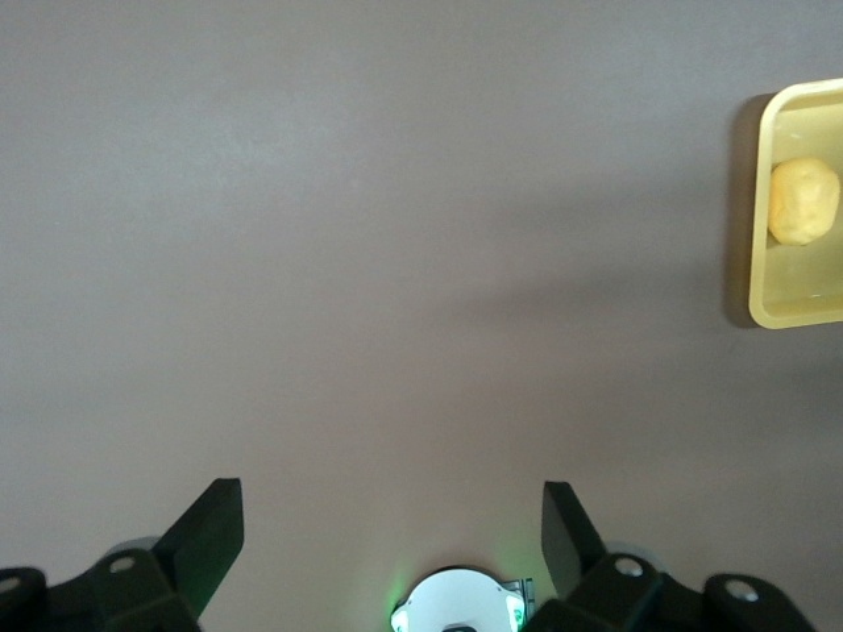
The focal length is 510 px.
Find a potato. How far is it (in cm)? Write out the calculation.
Position in the image: (804, 183)
Edges: (801, 243), (806, 157)
Size in the image = sqrt((806 - 801)**2 + (243 - 157)**2) = 86 px
Physical size ~ 9.1 cm
Depth = focal length * physical size / size in the image = 510 * 9.1 / 86 = 54.0 cm
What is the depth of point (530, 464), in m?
0.649
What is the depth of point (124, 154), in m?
0.540
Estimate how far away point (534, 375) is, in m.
0.616
